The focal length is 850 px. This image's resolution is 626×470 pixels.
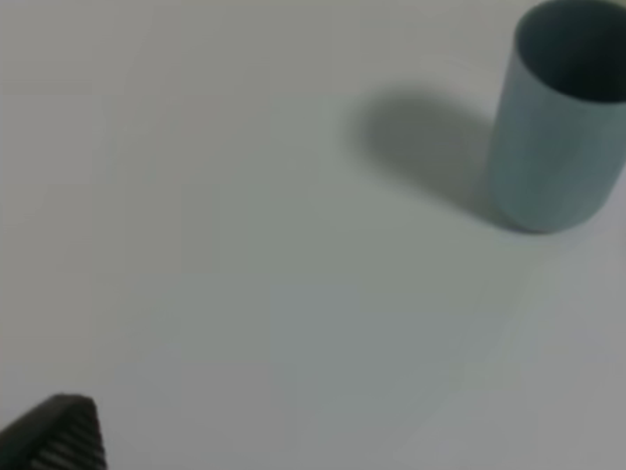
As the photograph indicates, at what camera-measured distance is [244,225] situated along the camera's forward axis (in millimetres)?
415

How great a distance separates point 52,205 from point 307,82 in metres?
0.156

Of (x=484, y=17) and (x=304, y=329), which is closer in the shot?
(x=304, y=329)

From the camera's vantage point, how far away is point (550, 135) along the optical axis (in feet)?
1.174

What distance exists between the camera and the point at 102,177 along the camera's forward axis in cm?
43.5

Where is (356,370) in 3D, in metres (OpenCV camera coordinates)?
(0.018, 0.058, 0.361)

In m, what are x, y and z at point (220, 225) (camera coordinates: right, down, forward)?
(-0.045, -0.005, 0.415)

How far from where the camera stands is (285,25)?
518 mm

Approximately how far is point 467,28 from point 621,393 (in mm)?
257

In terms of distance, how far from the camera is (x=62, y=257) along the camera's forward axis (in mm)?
401

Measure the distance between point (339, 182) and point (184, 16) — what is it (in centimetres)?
16.4

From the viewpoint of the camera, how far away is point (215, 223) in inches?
16.36

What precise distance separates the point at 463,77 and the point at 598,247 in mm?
138

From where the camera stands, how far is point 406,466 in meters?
0.332

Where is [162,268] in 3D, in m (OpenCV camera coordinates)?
(-0.069, 0.016, 0.397)

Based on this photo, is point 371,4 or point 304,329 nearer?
point 304,329

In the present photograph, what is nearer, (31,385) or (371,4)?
(31,385)

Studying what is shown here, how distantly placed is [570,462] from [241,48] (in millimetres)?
300

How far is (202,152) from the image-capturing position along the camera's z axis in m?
0.448

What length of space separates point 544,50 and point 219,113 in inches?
6.95

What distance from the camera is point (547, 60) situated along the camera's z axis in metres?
0.397
